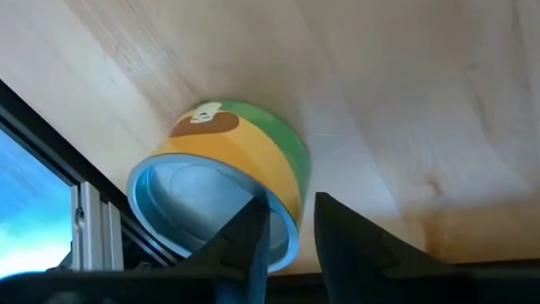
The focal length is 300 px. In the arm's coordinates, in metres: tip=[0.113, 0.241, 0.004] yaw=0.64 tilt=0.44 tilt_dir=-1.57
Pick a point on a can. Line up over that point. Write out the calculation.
Can: pixel (232, 169)
Where the gripper would land: (297, 204)
Gap right in the image ~ -0.020 m
Gap up in the image ~ 0.021 m
Image right, in the arm's axes = (cos(yaw), sin(yaw)) = (cos(0.64), sin(0.64)) = (0.802, 0.597)
Image up, in the arm's axes = (-sin(yaw), cos(yaw)) = (-0.597, 0.802)
Move = gap right * image right + gap up * image up = -0.020 * (0.802, 0.597) + 0.021 * (-0.597, 0.802) = (-0.029, 0.005) m
New position = tip + move = (0.113, 0.241) + (-0.029, 0.005) = (0.084, 0.246) m
Length of the move = sqrt((-0.029)**2 + 0.005**2) = 0.029 m
Lined up to begin with (within 0.02 m)? 0.029 >= 0.02, so no
